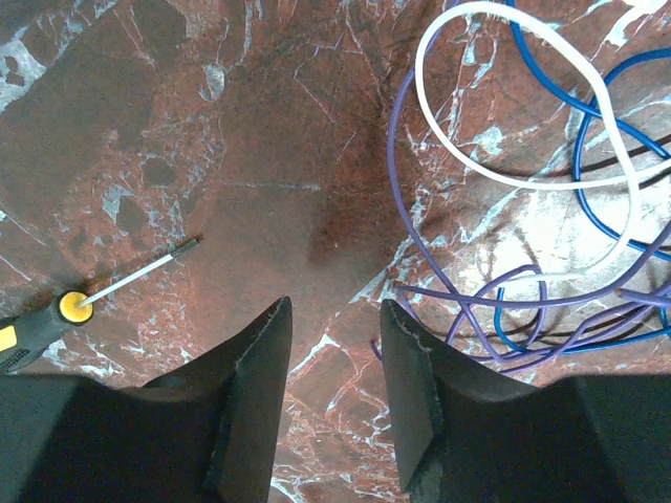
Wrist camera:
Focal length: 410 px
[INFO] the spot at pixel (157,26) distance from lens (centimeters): 12.5
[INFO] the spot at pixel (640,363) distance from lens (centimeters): 15.0
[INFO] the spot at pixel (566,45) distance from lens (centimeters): 9.9
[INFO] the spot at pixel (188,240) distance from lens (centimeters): 16.6
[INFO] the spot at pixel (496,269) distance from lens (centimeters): 14.3
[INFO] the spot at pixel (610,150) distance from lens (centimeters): 11.5
